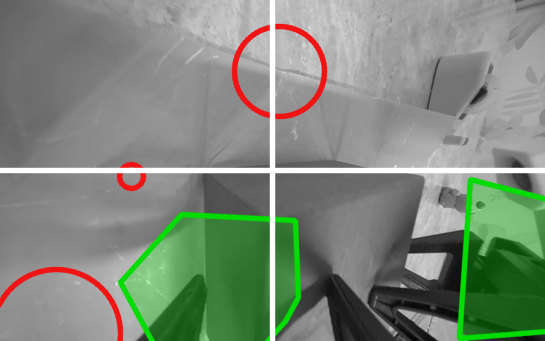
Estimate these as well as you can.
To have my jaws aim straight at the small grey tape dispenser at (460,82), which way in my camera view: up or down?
up
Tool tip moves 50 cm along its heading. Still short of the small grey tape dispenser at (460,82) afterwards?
no
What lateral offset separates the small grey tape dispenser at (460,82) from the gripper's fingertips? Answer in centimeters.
26.0 right
